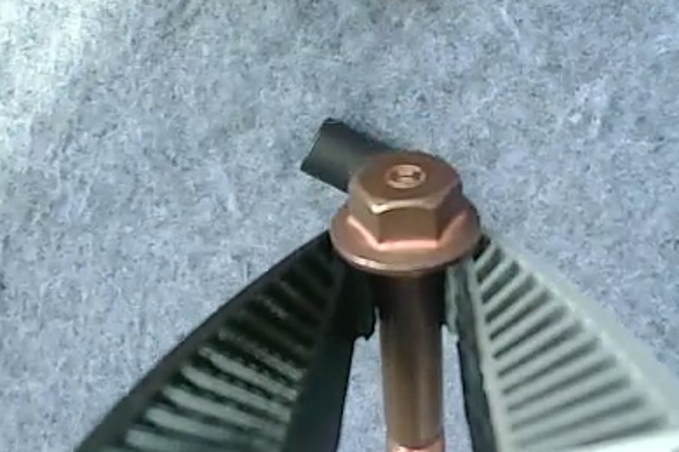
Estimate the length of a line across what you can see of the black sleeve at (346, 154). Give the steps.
Actual size ≈ 1.8 cm
Opposite edges: (332, 185), (359, 130)
Size in pixels = √((359 − 332)² + (185 − 130)²) = 61 px
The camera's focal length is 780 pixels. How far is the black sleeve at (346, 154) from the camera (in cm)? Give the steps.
Depth = focal length × actual size / size in pixels = 780 × 1.8 / 61 = 23.0 cm
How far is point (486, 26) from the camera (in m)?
0.226
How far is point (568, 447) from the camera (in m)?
0.082
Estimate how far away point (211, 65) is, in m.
0.236
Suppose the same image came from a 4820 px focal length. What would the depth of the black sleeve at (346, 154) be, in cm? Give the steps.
Depth = focal length × actual size / size in pixels = 4820 × 1.8 / 61 = 142.2 cm
